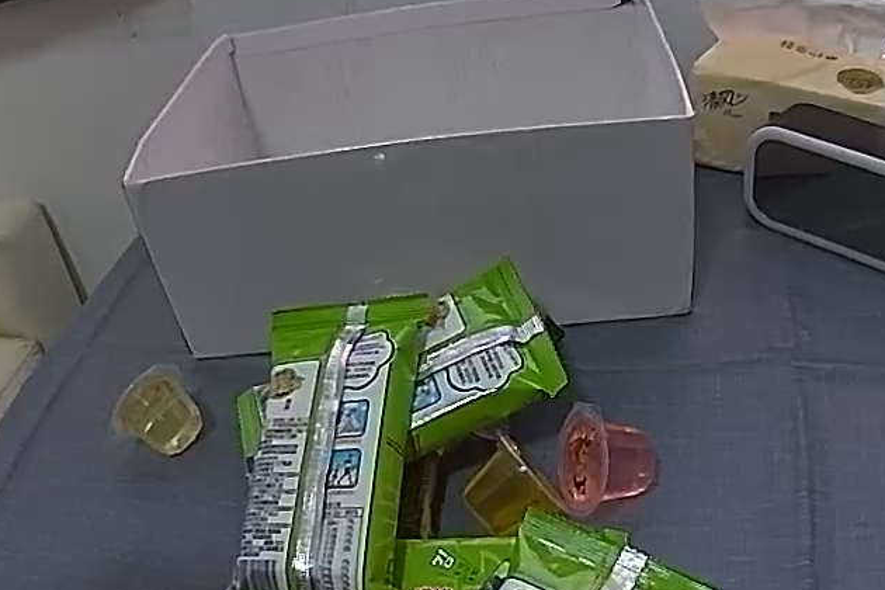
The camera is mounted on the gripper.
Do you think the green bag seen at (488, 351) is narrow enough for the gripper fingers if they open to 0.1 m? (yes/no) Yes
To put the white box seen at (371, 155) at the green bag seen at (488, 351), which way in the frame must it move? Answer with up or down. down
